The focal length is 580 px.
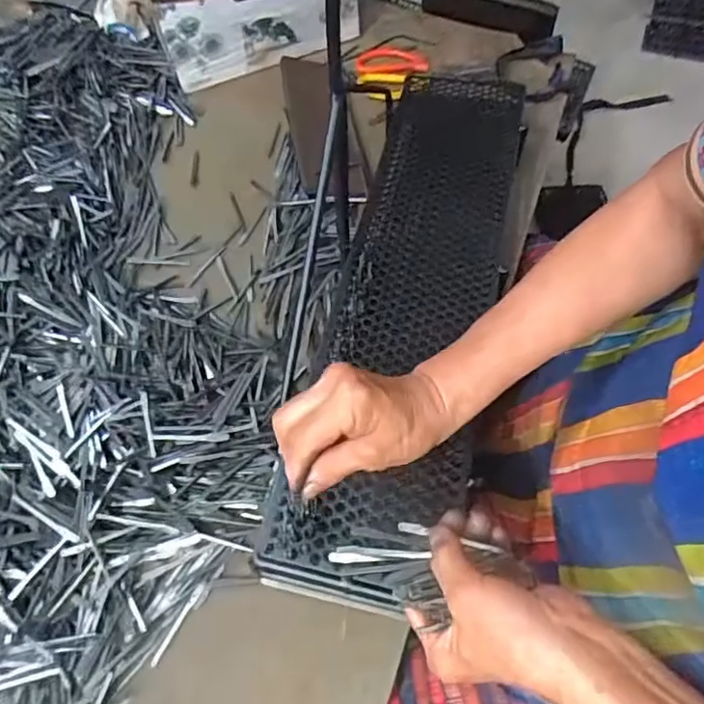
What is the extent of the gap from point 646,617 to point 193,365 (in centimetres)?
41.4

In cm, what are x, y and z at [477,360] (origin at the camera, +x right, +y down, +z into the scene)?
(8.4, 0.5, 38.5)

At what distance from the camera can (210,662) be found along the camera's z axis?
0.439 metres

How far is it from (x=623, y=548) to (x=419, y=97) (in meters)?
0.546

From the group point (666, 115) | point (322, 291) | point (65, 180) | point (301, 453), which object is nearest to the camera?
point (301, 453)

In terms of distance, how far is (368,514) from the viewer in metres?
0.432

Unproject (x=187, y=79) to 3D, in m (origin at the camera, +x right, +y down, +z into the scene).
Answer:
(-0.228, -0.377, 0.799)

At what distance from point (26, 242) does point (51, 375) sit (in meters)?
0.184

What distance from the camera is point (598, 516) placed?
0.370 metres

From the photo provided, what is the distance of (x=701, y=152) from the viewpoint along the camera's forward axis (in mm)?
326

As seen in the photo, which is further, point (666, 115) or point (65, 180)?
point (666, 115)

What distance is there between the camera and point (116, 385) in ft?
1.784

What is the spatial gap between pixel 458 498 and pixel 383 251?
24.7 cm

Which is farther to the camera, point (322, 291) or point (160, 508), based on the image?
point (322, 291)

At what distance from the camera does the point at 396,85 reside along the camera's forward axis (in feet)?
2.518

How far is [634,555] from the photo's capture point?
0.339m

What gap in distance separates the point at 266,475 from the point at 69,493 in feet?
0.547

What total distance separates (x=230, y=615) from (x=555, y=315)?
334 millimetres

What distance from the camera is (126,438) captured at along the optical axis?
0.513 m

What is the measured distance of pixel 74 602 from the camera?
0.449 metres

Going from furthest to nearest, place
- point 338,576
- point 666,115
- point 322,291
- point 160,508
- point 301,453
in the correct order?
point 666,115
point 322,291
point 160,508
point 338,576
point 301,453

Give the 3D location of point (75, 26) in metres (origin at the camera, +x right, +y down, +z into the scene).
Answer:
(-0.418, -0.492, 0.873)

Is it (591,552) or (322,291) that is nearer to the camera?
(591,552)
